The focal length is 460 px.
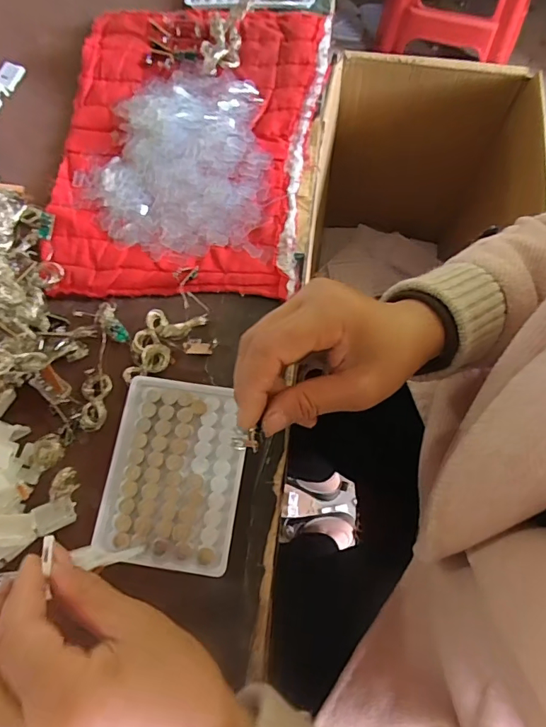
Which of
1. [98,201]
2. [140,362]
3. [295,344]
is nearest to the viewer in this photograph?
[295,344]

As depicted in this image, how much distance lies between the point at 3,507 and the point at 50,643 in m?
0.163

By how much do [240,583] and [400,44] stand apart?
154.6 cm

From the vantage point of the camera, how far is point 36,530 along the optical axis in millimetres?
317

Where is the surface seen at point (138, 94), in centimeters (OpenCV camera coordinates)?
(-12.6, -25.1, 43.7)

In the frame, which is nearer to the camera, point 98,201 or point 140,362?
point 140,362

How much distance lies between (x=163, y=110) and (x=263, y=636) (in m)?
0.434

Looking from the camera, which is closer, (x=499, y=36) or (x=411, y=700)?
(x=411, y=700)

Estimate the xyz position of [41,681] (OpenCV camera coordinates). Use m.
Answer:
(-0.088, 0.121, 0.176)

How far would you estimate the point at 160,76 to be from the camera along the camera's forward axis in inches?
17.38

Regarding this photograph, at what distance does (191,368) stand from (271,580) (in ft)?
0.554

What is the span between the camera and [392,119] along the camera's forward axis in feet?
2.890

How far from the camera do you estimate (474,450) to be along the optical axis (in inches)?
10.03

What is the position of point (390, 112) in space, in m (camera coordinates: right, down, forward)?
(0.219, -0.467, 0.858)

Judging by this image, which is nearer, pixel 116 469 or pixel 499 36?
pixel 116 469

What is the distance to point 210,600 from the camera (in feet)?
1.015

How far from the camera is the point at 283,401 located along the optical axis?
245mm

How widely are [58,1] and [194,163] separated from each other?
0.341 m

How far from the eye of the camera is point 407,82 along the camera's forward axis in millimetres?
773

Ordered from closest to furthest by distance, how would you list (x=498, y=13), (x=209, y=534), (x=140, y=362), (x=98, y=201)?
(x=209, y=534) < (x=140, y=362) < (x=98, y=201) < (x=498, y=13)

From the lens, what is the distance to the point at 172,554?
317 mm

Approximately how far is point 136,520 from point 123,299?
17.7 cm

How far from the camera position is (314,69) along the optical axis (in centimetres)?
44.2
